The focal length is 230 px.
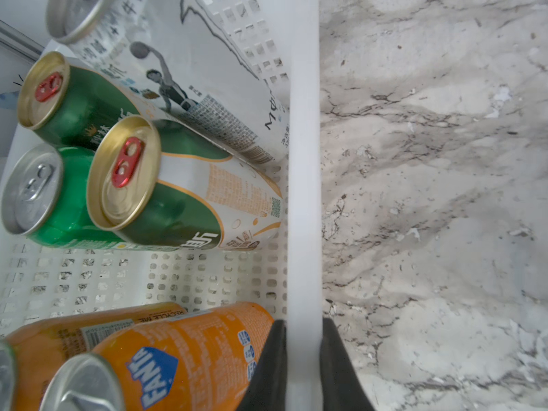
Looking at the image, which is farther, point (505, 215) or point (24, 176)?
point (24, 176)

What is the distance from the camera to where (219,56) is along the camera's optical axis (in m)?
0.117

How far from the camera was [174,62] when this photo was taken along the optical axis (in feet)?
0.342

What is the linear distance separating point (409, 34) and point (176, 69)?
0.198 meters

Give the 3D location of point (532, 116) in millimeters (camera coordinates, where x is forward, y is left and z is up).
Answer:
(138, -177, 57)

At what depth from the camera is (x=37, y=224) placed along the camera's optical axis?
0.139m

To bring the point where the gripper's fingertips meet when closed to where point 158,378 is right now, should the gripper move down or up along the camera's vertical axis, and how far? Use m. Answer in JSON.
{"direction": "down", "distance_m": 0.018}

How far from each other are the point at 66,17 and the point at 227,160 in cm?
7.9

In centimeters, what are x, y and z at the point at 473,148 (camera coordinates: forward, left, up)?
(15.1, -14.3, 3.9)

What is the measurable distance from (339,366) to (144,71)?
0.126 m

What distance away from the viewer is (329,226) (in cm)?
18.6

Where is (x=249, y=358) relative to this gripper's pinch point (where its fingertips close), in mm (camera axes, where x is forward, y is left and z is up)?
(45, 24, -35)

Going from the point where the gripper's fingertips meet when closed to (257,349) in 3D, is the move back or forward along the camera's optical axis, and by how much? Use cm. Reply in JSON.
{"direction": "forward", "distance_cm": 5.3}

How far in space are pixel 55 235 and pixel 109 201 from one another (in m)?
0.054

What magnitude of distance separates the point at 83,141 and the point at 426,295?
26.0 cm

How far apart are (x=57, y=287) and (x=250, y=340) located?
0.170 metres

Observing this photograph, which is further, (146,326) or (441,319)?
(441,319)

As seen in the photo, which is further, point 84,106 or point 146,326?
point 84,106

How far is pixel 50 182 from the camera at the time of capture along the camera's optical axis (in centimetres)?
14.6

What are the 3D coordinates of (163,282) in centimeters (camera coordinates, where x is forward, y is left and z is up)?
(24.0, 10.7, -7.0)

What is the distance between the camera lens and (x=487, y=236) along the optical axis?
138mm

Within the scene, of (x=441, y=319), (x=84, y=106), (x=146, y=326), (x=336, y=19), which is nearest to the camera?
(x=146, y=326)

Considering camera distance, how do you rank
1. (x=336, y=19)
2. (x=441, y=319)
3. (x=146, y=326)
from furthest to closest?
1. (x=336, y=19)
2. (x=441, y=319)
3. (x=146, y=326)

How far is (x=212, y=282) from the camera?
220mm

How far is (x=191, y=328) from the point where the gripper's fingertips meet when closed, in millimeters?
66

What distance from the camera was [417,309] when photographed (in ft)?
0.486

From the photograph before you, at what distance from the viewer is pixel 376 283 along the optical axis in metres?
0.163
